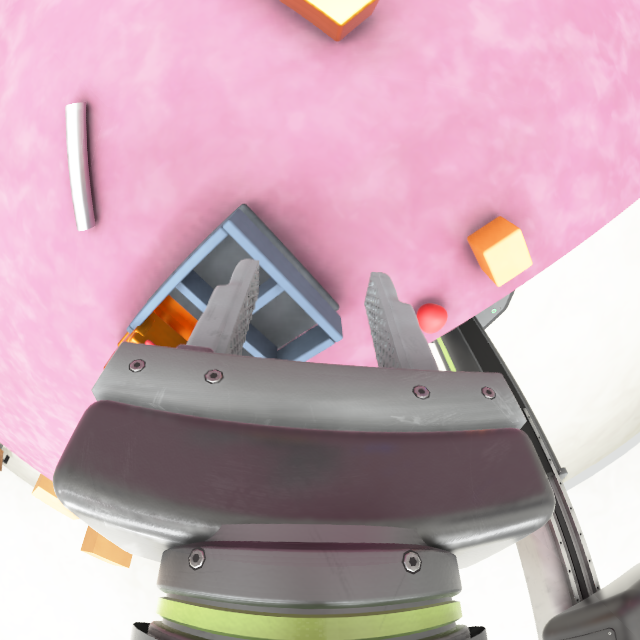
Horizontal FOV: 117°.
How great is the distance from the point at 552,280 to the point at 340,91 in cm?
151.9

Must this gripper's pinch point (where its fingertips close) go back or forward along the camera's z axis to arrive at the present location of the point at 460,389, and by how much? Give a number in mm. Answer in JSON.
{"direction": "back", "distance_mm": 87}

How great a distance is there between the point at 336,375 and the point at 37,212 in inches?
14.53

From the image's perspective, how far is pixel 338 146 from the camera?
21.9 centimetres

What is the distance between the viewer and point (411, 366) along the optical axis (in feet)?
0.33

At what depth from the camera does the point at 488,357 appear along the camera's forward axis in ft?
2.48

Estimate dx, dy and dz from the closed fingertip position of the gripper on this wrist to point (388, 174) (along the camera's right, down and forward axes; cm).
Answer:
(5.9, -9.8, 6.9)

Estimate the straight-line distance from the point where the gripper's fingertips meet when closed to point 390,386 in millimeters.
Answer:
97

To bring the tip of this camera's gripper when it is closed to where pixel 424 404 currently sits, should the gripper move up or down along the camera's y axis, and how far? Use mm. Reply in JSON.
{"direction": "down", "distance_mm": 40}

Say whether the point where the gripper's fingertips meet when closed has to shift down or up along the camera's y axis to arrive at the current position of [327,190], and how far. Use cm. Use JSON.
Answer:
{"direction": "up", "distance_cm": 8.5}

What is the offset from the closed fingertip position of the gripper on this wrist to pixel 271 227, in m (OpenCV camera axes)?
(-0.038, -0.059, 0.095)

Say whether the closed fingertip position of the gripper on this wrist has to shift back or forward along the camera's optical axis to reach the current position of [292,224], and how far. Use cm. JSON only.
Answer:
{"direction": "forward", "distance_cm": 9.4}

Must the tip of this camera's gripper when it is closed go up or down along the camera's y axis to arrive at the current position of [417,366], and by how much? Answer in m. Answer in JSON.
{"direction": "down", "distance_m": 0.035}

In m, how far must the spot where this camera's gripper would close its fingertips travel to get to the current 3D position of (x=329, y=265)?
0.12

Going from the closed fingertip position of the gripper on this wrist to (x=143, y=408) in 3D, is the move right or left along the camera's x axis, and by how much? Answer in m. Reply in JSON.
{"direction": "left", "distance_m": 0.035}

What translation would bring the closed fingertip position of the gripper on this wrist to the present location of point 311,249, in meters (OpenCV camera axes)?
(-0.004, -0.042, 0.107)

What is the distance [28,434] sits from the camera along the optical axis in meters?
0.51

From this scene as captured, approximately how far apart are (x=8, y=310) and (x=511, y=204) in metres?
0.64

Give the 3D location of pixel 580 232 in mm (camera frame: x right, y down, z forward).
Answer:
(282, -95, 249)

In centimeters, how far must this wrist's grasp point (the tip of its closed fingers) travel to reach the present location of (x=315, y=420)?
10.7
